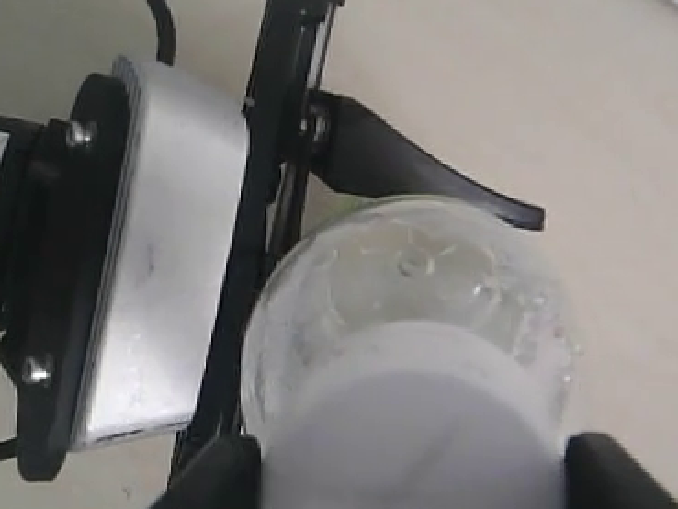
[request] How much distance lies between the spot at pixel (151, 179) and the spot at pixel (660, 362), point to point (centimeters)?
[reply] Best guess: 22.9cm.
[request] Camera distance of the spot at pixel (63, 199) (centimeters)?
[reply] It's 16.6cm away.
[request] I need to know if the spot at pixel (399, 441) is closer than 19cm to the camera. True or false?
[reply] True.
